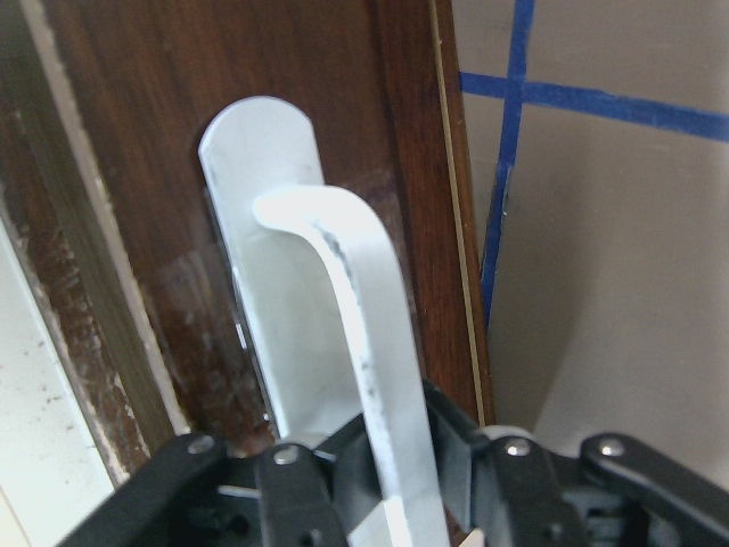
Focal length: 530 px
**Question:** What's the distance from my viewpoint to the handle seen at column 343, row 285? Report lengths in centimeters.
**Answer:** The handle seen at column 343, row 285 sits about 11.0 cm away.

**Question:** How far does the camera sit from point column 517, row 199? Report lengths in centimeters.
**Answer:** Its depth is about 26.8 cm.

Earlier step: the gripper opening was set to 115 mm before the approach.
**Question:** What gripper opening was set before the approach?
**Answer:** The gripper opening was set to 115 mm.

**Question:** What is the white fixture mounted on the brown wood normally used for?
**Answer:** It is gripped by hand to pull or push something open or closed.

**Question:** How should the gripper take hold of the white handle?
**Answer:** Close the fingers around the bar.

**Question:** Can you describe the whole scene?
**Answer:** A white handle on a long backplate is mounted on a dark brown wooden surface, with black gripper fingers at the bottom of the view. To the right is a plain beige-grey surface with crossing strips of blue tape. A white surface shows at the left edge.

